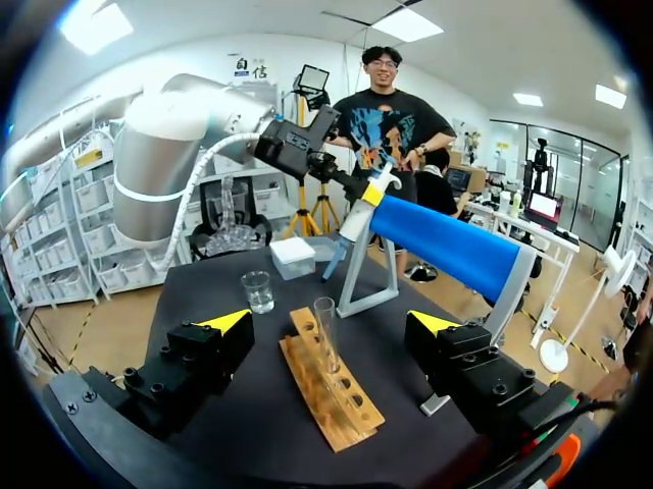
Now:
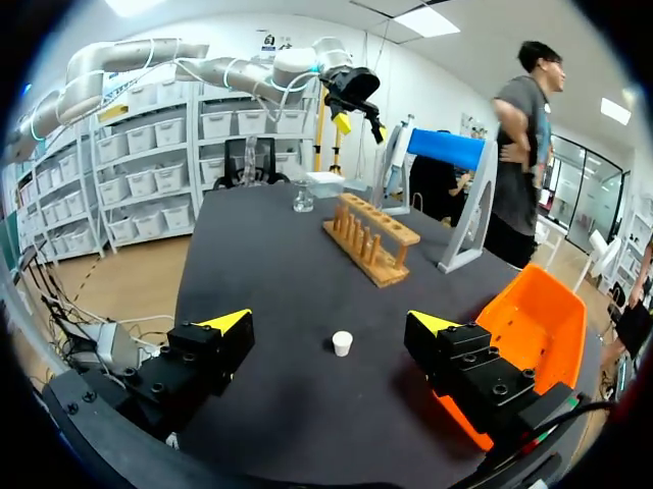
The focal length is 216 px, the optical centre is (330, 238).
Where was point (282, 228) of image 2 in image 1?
hidden
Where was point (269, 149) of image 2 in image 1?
[248, 189]
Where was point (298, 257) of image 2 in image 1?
[245, 403]
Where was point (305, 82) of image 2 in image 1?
[228, 140]
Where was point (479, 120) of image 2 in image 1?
[471, 124]
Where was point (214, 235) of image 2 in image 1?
hidden
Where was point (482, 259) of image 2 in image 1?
hidden
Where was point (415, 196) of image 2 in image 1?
hidden
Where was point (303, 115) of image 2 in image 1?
hidden
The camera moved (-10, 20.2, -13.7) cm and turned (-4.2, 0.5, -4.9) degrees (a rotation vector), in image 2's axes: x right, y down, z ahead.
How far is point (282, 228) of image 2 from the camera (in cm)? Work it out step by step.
In image 1: hidden, so can't triangulate
Depth by eye ≈ 51.3 cm
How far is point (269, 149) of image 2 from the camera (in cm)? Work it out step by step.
In image 1: (248, 189)
Lens distortion: too large to triangulate
Depth by eye ≈ 162.0 cm
